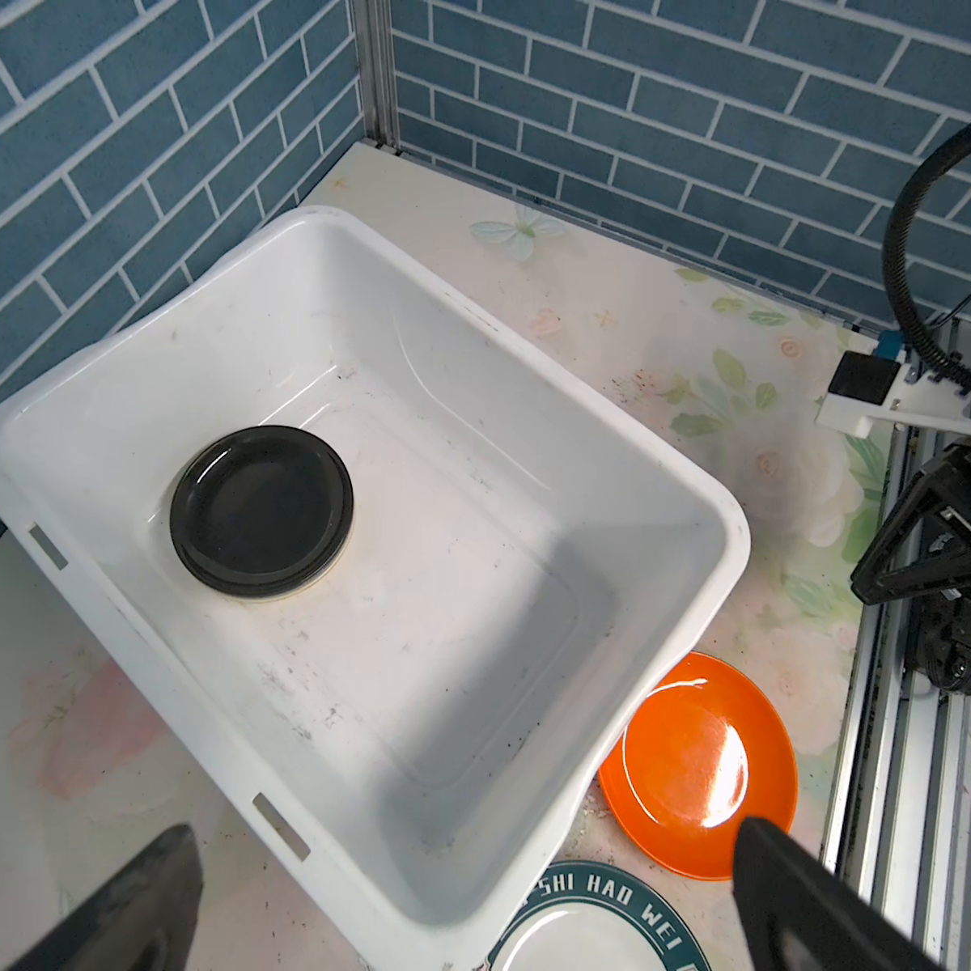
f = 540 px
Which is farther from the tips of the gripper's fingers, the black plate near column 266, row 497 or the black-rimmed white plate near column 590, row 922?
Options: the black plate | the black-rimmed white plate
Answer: the black plate
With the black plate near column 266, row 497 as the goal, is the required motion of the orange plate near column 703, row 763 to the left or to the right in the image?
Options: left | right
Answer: left
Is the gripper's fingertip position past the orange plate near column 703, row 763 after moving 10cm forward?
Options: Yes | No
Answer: No
